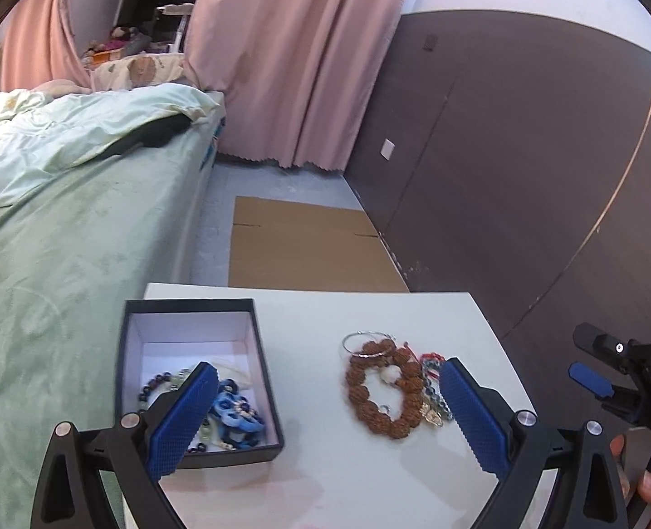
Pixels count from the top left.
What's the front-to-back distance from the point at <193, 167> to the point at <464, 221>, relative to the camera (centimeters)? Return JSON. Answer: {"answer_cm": 24}
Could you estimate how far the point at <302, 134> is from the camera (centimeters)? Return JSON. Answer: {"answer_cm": 149}
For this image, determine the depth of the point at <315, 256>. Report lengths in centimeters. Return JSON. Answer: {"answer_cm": 112}
